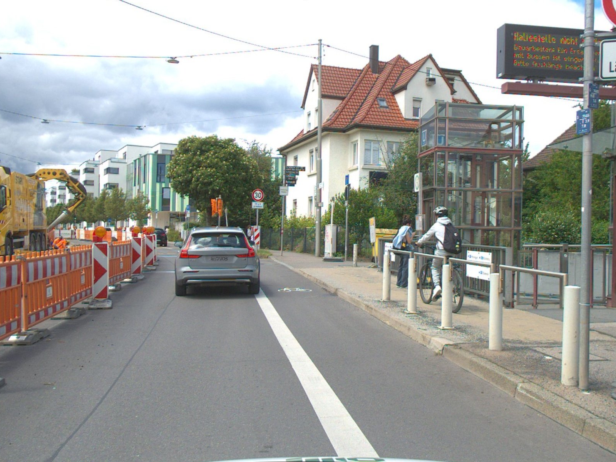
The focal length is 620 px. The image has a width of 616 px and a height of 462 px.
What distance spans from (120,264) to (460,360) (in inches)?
430

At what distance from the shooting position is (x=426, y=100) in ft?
131

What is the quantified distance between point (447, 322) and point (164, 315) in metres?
4.83

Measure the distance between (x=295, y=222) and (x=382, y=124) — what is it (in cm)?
790

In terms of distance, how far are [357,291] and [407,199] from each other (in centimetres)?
1611

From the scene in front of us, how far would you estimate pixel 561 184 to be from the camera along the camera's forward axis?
35582 mm

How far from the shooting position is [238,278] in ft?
41.6

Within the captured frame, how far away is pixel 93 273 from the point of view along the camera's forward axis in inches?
472

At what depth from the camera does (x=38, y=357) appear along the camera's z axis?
716 cm

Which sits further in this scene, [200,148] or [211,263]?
[200,148]

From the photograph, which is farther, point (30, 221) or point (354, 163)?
point (354, 163)

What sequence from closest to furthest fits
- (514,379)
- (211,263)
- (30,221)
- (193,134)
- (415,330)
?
(514,379) → (415,330) → (211,263) → (30,221) → (193,134)

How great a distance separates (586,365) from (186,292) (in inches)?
349

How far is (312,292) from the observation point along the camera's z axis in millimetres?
13984

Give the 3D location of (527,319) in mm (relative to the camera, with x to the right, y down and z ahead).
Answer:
(3235, 1240, 9206)

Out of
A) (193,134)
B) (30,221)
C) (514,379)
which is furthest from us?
(193,134)

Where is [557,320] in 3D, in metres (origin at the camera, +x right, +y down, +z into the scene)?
(3.63, 1.24, 9.09)

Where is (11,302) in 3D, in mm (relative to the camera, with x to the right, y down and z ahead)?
(-3710, 855, 7765)

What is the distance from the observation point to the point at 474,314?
9.58 metres

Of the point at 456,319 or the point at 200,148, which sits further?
the point at 200,148

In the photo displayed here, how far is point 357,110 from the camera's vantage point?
4111 centimetres

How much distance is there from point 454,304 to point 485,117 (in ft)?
37.3

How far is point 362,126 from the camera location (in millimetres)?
37644
